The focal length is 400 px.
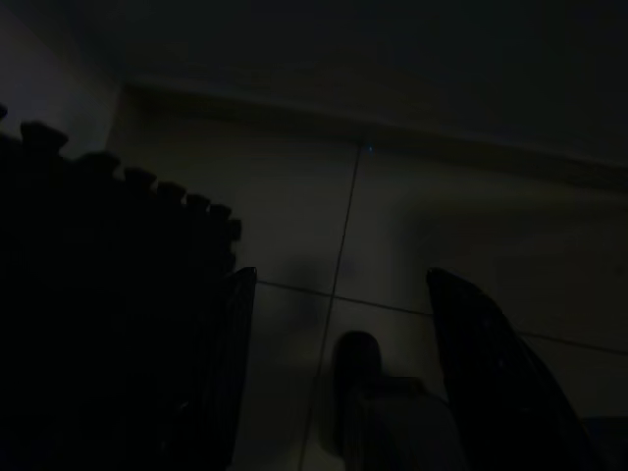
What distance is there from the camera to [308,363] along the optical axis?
625mm

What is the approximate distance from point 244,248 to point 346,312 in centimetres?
19.7

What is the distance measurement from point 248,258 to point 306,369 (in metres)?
0.199

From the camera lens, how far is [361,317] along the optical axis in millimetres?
645

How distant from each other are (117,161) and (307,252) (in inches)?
12.39

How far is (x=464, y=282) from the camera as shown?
99mm

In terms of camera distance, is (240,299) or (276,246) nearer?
(240,299)

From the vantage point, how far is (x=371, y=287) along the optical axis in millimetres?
655

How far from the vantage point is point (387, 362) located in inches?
24.82

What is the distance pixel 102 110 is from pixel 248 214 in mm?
296

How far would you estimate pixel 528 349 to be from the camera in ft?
0.254

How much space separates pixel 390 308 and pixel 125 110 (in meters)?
0.584

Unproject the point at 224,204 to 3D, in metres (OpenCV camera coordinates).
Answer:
(-0.160, -0.050, 0.685)

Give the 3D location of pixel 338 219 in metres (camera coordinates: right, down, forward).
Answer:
(0.035, -0.025, 0.683)

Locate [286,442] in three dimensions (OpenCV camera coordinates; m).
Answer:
(-0.048, 0.314, 0.601)

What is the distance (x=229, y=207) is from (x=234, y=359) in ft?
2.018

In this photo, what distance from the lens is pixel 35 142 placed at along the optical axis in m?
0.392

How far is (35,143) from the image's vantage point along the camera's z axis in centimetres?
39.3

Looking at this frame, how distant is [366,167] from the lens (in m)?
0.711
